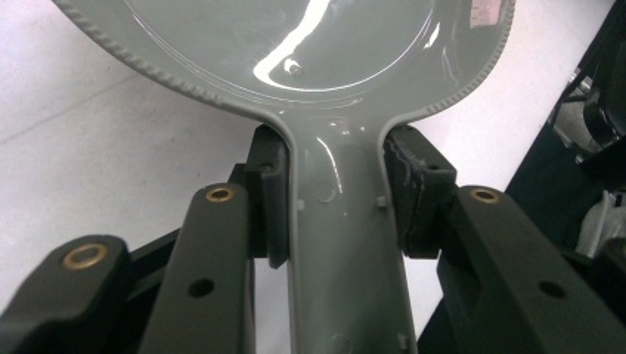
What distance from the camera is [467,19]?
13.3 centimetres

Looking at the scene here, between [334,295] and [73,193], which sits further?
[73,193]

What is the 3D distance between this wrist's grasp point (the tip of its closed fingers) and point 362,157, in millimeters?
14

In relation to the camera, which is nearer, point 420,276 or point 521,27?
point 420,276

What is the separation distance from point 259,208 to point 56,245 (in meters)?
0.102

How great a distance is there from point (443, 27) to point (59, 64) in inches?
7.01

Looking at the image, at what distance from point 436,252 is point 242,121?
4.85 inches

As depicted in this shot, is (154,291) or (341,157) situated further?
(341,157)

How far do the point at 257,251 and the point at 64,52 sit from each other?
0.501 feet

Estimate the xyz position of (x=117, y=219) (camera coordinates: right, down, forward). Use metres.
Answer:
(-0.085, 0.018, 0.138)

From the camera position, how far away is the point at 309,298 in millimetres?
81

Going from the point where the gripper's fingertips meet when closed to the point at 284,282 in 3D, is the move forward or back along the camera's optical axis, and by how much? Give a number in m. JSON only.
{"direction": "forward", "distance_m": 0.044}

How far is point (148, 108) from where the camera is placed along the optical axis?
0.526 feet

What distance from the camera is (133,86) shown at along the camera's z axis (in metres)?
0.162

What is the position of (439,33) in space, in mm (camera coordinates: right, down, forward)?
(52, -59, 131)

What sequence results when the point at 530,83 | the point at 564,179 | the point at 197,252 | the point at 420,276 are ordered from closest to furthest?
the point at 197,252 → the point at 420,276 → the point at 530,83 → the point at 564,179

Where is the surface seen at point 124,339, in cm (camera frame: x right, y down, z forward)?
(-3.5, 3.0, 5.9)

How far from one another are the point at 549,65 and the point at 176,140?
1.045 feet

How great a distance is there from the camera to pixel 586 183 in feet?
1.124

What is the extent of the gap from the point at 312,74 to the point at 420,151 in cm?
5.1

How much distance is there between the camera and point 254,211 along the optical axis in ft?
0.270

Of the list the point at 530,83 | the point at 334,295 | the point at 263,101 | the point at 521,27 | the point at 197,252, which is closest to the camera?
the point at 197,252

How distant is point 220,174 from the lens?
0.160 meters

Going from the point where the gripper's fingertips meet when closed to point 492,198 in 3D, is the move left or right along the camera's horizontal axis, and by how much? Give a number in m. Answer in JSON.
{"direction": "right", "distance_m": 0.040}

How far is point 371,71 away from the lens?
12.3cm

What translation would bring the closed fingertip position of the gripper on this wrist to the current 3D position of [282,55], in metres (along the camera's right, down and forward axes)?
(-0.016, -0.040, 0.009)

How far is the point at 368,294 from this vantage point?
0.082 metres
